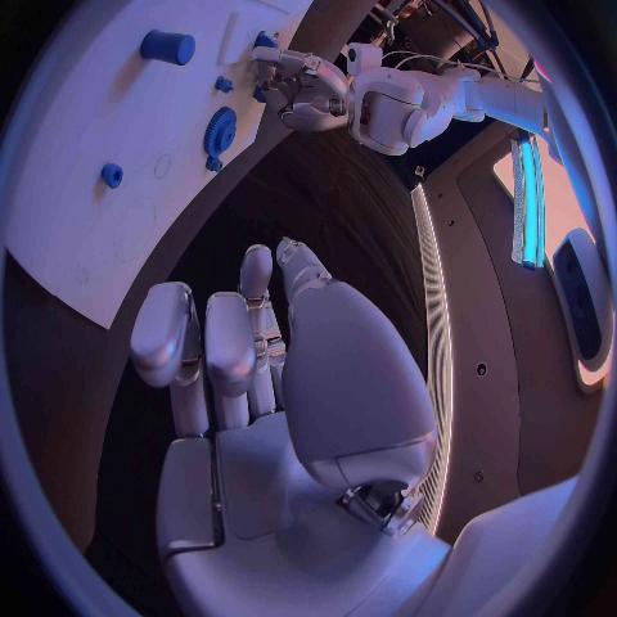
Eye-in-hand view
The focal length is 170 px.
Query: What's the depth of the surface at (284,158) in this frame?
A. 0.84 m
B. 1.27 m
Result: A. 0.84 m
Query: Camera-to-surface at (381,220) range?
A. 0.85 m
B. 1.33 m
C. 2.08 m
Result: B. 1.33 m
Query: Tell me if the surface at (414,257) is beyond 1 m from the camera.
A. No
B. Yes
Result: B. Yes
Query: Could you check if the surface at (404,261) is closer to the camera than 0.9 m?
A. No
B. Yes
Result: A. No
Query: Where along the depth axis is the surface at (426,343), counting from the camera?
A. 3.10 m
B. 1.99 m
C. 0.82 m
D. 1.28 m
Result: D. 1.28 m
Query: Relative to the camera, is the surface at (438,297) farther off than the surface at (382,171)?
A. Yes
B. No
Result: B. No
